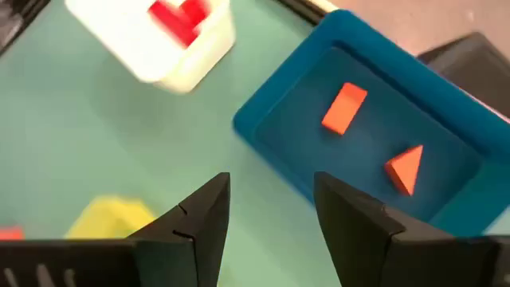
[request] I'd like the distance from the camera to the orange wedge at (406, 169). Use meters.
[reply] Around 0.290 m.
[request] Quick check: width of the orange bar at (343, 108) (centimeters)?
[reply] Around 3.1 cm.
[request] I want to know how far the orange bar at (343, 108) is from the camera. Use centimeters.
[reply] Around 32.5 cm.
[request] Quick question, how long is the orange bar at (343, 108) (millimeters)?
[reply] Around 65 mm.
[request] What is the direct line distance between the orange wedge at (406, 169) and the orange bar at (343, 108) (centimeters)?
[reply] Around 10.1 cm.
